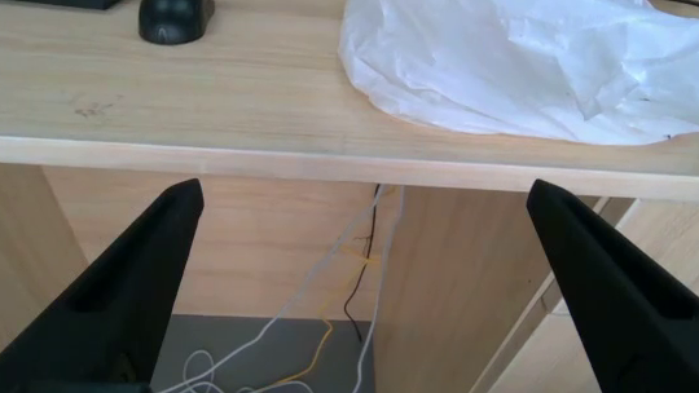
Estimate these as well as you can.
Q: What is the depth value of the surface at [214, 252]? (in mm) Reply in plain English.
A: The depth of the surface at [214, 252] is 995 millimeters.
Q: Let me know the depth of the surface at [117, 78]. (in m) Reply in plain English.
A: The z-distance from the camera to the surface at [117, 78] is 0.286 meters.
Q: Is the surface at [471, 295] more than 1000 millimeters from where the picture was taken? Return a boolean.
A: false
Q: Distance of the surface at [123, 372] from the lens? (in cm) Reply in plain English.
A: From the viewpoint of this photo, the surface at [123, 372] is 7.6 centimeters away.
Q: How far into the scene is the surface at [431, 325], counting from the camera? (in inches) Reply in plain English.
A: The surface at [431, 325] sits 25.8 inches from the camera.
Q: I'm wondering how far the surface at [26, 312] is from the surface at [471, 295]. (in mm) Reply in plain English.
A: Going straight from the surface at [471, 295] to the surface at [26, 312] covers 830 millimeters.
